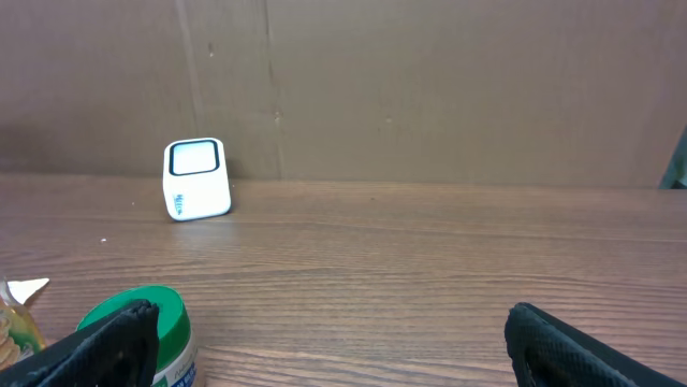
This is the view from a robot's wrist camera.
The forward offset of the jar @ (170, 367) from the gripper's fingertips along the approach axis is 8.5 cm.
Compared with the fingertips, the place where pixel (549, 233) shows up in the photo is higher.
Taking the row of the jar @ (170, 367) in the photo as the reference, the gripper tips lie above it.
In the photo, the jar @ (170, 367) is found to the left of the gripper.
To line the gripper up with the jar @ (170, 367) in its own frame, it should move 11.1 cm left and 12.6 cm down.
